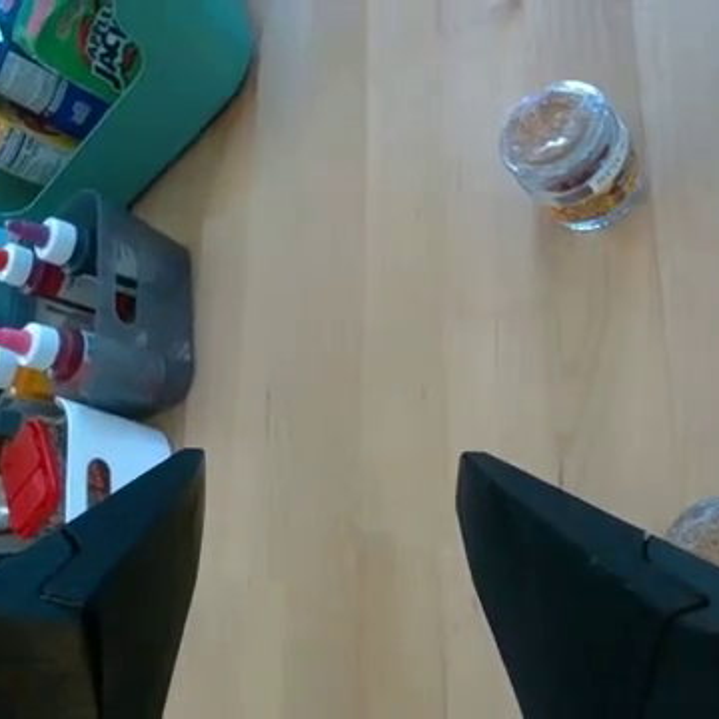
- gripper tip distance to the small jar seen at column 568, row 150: 183 millimetres
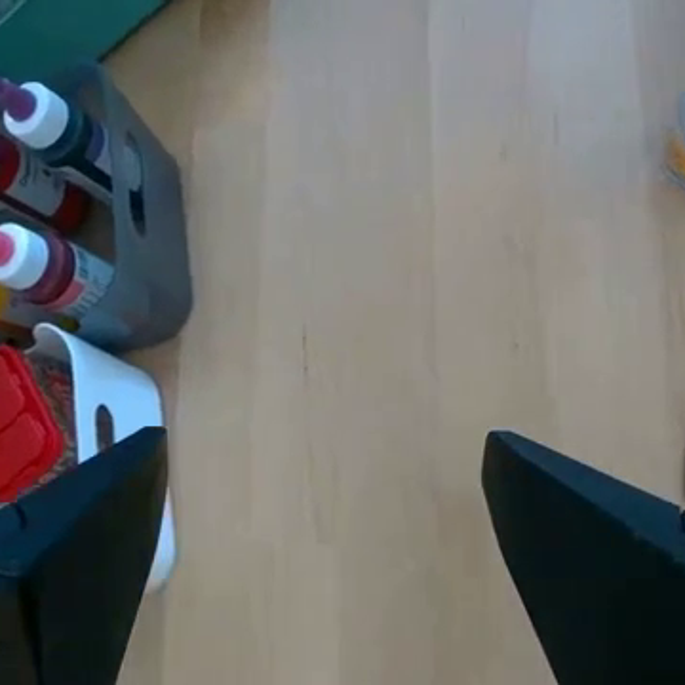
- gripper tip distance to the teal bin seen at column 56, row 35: 365 millimetres
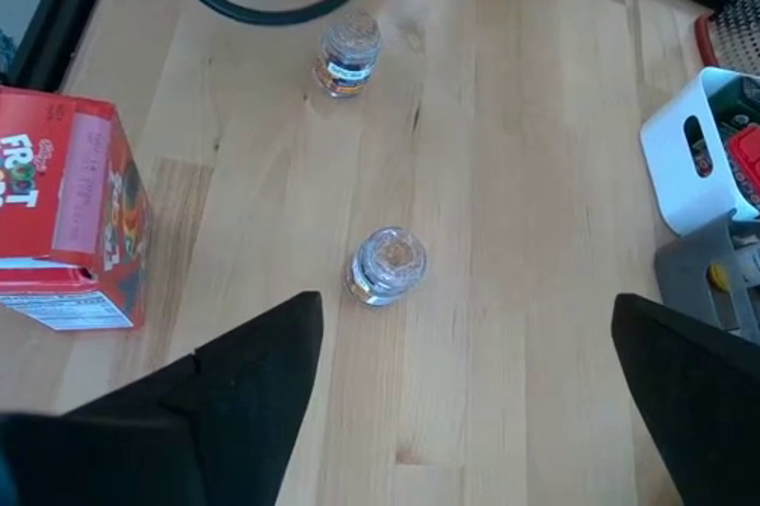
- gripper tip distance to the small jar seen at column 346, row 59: 274 millimetres
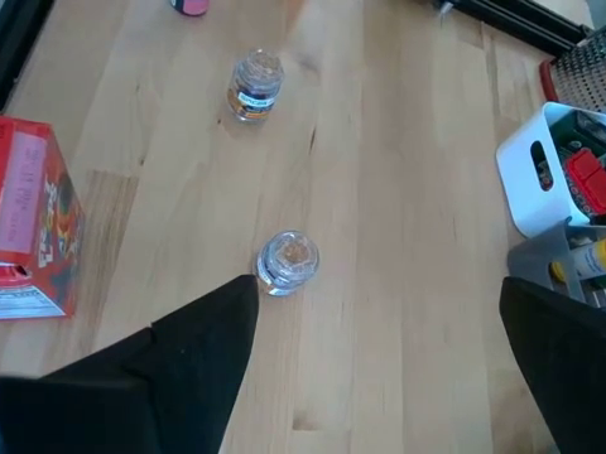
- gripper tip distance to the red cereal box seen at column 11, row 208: 162 millimetres
